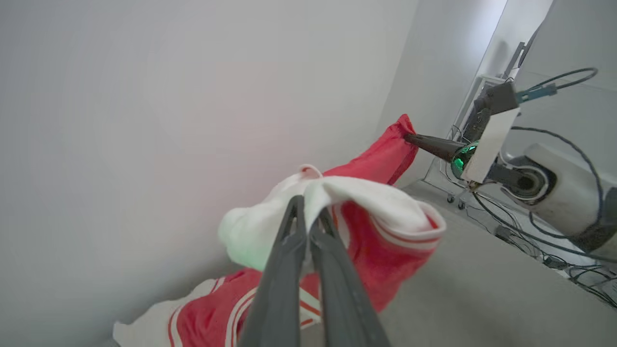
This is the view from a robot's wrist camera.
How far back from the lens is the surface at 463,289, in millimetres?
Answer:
426 millimetres
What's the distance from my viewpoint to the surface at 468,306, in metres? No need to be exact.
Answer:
0.39 metres
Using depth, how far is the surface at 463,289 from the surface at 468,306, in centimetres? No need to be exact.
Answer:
4 centimetres
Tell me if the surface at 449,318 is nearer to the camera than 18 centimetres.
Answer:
no
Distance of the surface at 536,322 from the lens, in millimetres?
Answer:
378 millimetres
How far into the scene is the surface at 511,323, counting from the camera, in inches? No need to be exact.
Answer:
14 inches
